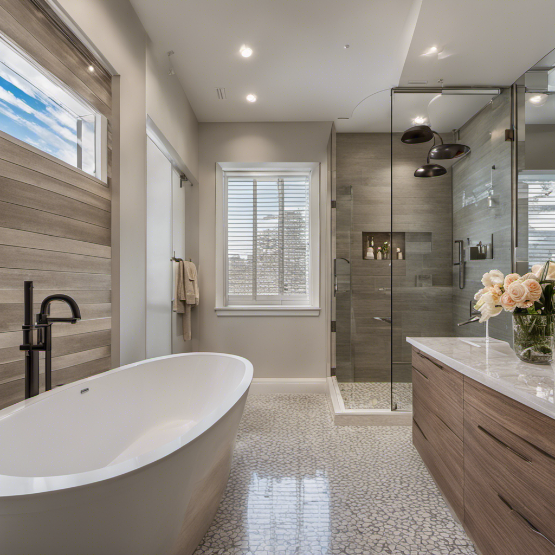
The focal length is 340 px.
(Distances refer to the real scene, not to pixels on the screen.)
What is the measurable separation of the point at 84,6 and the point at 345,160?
259 cm

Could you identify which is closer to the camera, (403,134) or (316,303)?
(403,134)

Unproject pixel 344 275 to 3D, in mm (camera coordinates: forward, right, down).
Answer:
(3406, 665, -24)

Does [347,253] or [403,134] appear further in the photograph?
[347,253]

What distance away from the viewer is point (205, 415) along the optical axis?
7.36 ft

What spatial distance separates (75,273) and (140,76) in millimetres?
1363

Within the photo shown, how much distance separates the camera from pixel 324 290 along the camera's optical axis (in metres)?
3.59

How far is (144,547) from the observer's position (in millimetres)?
975

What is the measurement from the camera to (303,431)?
256cm

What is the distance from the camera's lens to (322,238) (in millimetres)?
3594

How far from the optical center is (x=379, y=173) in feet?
10.7

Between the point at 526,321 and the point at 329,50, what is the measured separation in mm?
2202

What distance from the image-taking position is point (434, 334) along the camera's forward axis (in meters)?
2.64

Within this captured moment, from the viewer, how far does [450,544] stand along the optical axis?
4.75ft

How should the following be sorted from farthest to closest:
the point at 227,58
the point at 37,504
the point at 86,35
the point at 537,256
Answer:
the point at 227,58, the point at 537,256, the point at 86,35, the point at 37,504

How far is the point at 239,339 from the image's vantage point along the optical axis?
3576mm

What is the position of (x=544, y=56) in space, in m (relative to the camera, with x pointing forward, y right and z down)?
(2.16, 1.68, -1.39)

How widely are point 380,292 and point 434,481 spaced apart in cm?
163

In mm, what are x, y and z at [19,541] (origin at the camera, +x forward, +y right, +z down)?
(764, -575, 588)

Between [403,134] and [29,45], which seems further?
[403,134]

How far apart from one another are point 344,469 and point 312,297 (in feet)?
6.16

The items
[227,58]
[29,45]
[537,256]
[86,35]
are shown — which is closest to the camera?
[29,45]

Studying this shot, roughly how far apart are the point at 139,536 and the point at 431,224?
8.40ft
